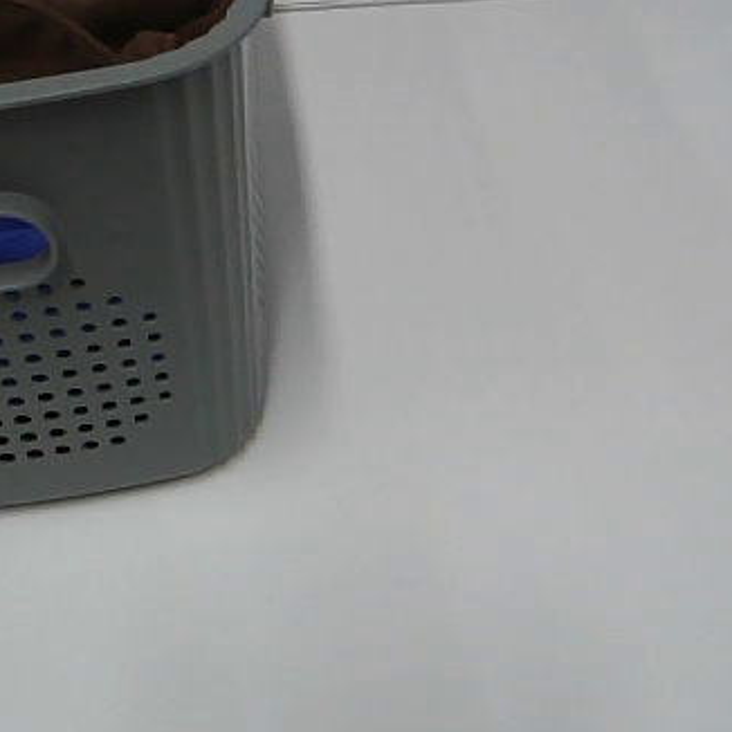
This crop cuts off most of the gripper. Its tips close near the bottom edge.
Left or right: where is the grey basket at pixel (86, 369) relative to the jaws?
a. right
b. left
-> b.
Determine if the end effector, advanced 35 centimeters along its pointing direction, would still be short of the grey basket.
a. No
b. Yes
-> a.
